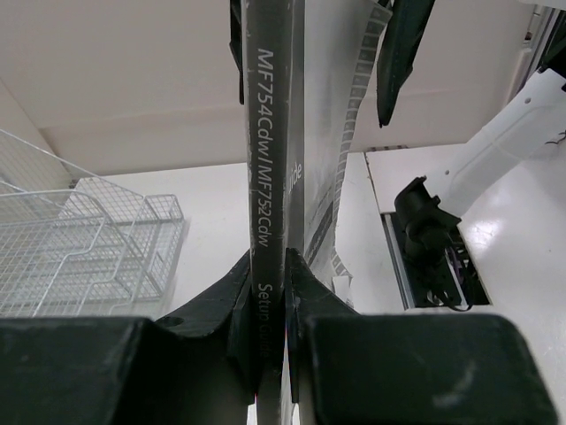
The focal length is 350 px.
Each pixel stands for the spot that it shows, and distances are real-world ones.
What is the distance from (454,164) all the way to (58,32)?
70.5 centimetres

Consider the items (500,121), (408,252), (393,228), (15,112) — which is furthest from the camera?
(15,112)

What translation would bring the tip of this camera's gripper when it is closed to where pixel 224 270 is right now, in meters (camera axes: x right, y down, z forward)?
(-0.103, 0.078, 0.466)

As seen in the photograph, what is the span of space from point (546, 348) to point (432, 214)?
239 millimetres

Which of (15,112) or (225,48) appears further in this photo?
(15,112)

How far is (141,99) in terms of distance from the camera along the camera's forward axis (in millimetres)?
715

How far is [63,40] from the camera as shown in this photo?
62.9 centimetres

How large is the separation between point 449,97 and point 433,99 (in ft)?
0.106

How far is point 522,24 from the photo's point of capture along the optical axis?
61.7cm

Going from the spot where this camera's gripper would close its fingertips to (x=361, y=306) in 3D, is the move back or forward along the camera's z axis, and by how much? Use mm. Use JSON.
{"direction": "forward", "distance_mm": 391}

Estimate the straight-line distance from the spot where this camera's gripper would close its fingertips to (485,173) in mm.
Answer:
387

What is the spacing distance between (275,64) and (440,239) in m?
0.483

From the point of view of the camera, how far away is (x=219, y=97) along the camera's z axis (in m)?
0.713

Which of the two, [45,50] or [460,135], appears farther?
[460,135]

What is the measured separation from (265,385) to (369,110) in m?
0.708

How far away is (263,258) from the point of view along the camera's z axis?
0.094m

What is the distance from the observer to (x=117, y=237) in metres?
0.696

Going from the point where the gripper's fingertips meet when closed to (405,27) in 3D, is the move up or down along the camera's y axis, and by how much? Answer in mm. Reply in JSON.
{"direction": "up", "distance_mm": 110}

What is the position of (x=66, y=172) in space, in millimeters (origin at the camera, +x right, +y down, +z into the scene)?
(-536, -111, 839)

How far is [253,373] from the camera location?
0.095m

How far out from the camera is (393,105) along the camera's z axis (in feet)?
0.579

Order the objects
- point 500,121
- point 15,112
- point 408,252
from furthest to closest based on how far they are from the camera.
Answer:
1. point 15,112
2. point 408,252
3. point 500,121

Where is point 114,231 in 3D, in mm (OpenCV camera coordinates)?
(-352, 29, 708)

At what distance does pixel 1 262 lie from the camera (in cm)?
64.9

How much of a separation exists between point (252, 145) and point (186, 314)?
4.1cm

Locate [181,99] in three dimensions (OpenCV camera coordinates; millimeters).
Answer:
(-216, -245, 716)

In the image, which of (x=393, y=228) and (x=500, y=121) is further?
(x=393, y=228)
